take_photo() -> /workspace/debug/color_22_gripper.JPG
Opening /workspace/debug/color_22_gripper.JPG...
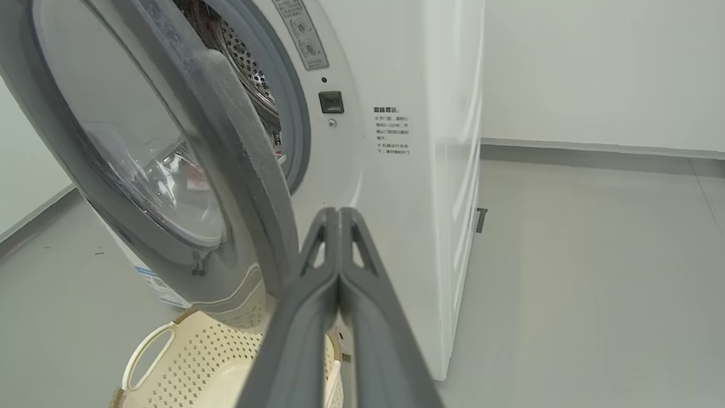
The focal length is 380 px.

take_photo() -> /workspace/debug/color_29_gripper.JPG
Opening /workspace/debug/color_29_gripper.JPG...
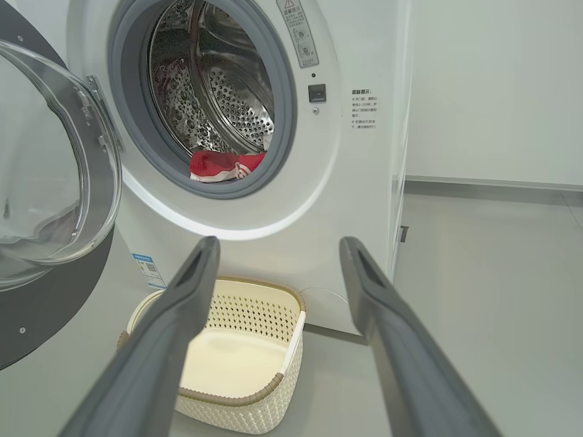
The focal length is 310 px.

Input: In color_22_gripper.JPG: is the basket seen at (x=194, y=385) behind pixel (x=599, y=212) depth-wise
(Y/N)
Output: N
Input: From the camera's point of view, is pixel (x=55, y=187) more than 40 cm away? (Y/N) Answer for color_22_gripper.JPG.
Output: Y
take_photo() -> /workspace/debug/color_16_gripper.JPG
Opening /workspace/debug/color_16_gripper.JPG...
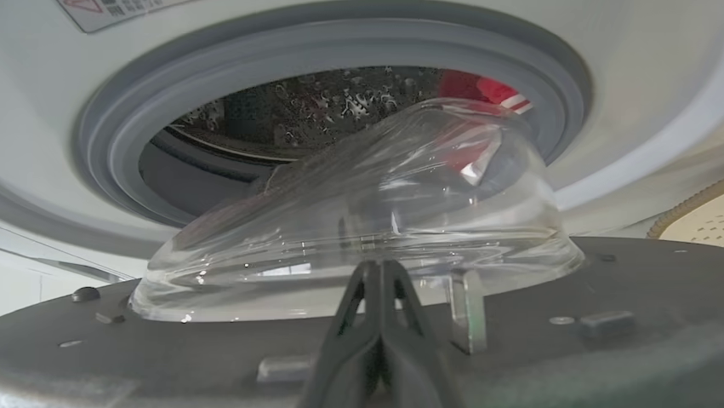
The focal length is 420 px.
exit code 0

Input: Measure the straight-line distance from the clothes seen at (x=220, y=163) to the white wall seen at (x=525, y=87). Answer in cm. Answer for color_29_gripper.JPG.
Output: It's about 74.0 cm.
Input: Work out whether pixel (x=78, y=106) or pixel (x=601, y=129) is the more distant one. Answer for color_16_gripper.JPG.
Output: Looks like pixel (x=601, y=129).
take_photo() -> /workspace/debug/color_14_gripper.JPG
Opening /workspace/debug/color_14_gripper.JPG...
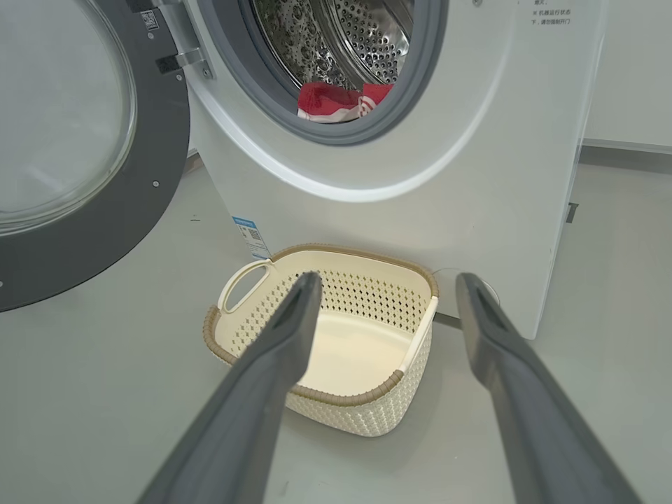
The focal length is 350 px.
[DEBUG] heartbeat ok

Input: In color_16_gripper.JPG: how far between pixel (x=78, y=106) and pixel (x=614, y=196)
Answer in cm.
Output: Somewhere around 32.9 cm.
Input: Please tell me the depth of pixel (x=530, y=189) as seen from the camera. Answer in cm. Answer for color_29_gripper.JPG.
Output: Depth: 99.7 cm.
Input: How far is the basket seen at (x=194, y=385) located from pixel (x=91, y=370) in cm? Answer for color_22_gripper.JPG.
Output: Estimated: 23.9 cm.
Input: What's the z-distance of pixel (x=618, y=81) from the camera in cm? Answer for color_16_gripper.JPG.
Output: Estimated at 19.2 cm.
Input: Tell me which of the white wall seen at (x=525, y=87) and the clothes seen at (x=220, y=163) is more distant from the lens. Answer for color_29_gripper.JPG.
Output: The white wall is the more distant one.
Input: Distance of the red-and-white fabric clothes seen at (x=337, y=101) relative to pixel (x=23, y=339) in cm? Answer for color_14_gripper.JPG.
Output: The distance is about 78.0 cm.
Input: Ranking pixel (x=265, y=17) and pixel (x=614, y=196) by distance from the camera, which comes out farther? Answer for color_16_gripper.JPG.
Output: Pixel (x=614, y=196), it's more distant.
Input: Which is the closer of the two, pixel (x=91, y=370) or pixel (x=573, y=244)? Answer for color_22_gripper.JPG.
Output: Pixel (x=91, y=370) is in front.
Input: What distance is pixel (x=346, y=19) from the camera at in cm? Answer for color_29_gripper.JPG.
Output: I'd estimate 33.9 cm.
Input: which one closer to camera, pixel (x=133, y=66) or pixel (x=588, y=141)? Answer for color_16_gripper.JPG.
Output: Going with pixel (x=133, y=66).
